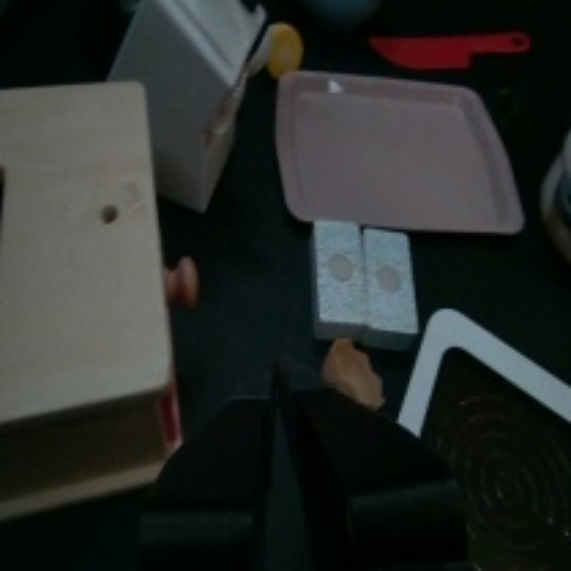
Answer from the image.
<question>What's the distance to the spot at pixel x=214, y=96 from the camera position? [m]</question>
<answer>0.278 metres</answer>
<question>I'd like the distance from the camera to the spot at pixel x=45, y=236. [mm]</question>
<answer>195 millimetres</answer>
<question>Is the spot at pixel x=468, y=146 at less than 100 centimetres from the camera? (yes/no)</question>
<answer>yes</answer>
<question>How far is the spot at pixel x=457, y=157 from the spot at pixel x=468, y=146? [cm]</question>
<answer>2.0 centimetres</answer>
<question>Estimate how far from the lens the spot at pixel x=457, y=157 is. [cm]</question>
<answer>42.7 centimetres</answer>
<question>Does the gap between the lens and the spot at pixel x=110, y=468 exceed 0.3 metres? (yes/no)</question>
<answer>no</answer>
